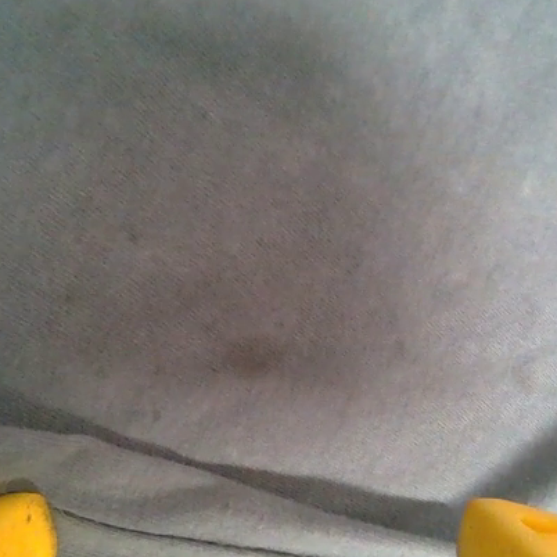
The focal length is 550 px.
Aiming the end effector at the cloth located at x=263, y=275 requires, in the camera image, a move up.
The approach-axis offset between the TCP and the cloth is 27 millimetres.
